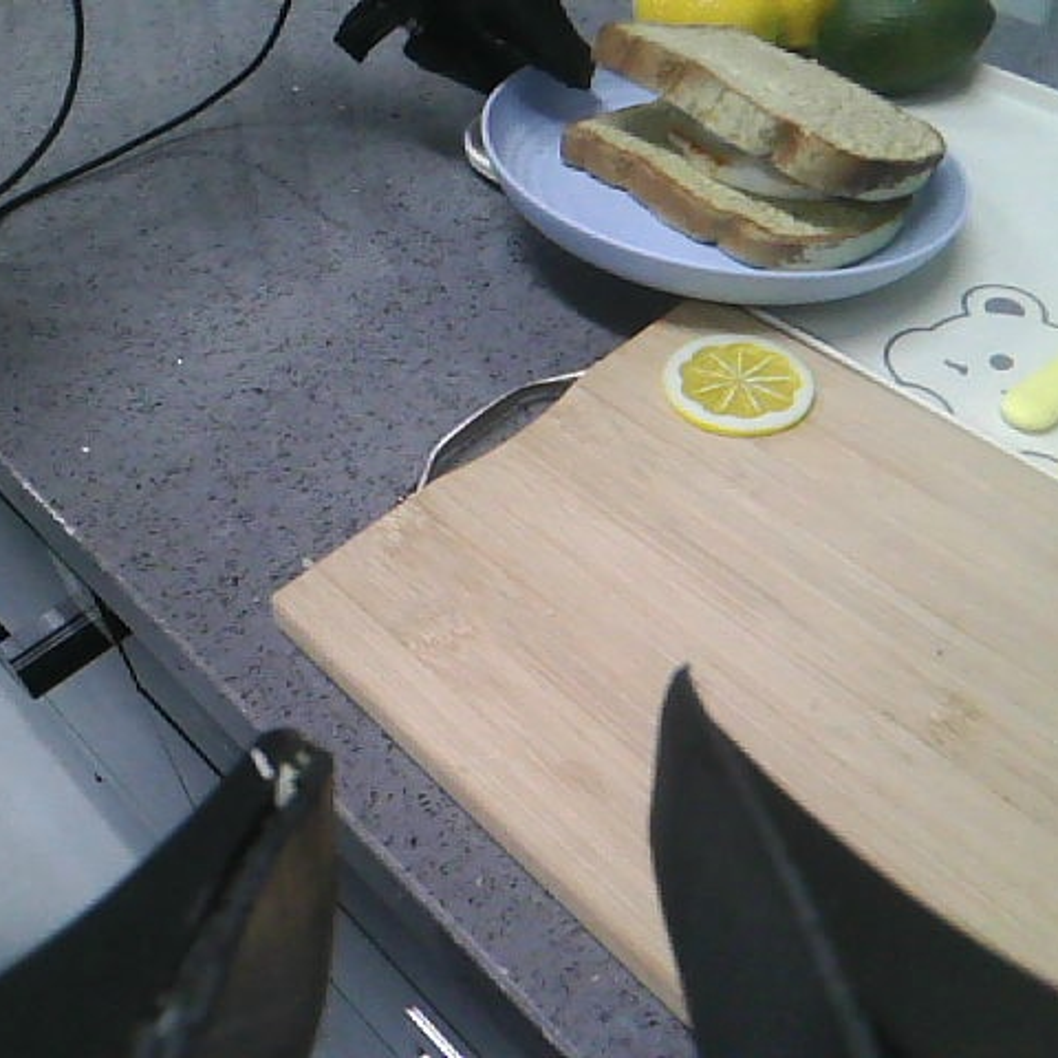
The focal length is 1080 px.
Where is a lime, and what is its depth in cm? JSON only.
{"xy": [900, 45], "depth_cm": 56.8}
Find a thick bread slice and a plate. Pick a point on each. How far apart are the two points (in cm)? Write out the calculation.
Thick bread slice: pixel (620, 148), depth: about 50.8 cm
Plate: pixel (547, 188), depth: about 51.1 cm
Offset across the image: about 3.8 cm
Depth offset = 51.1 - 50.8 = 0.3 cm
Distance = sqrt(offset across the image^2 + depth offset^2) = sqrt(3.8^2 + 0.3^2) = 3.8 cm
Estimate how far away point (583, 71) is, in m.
0.525
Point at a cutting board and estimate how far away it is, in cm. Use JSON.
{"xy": [924, 629], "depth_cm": 35.4}
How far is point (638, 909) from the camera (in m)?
0.296
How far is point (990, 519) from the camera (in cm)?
38.4
